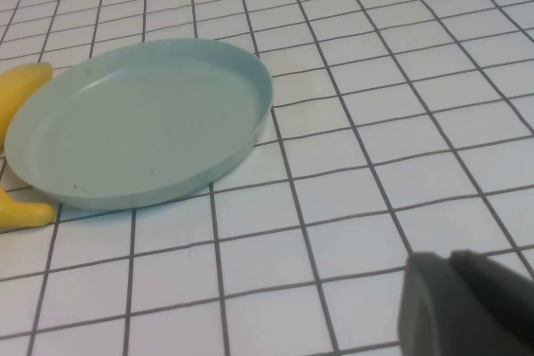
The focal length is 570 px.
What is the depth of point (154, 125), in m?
0.417
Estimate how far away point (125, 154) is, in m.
0.395
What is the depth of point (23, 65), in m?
0.478
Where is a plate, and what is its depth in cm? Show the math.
Position in the image: (148, 121)
Edges: (6, 158), (271, 92)
Apparent size = sqrt((271 - 6)**2 + (158 - 92)**2) = 273 px
Physical size ~ 18.5 cm
Distance = focal length * physical size / apparent size = 570 * 18.5 / 273 = 38.6 cm
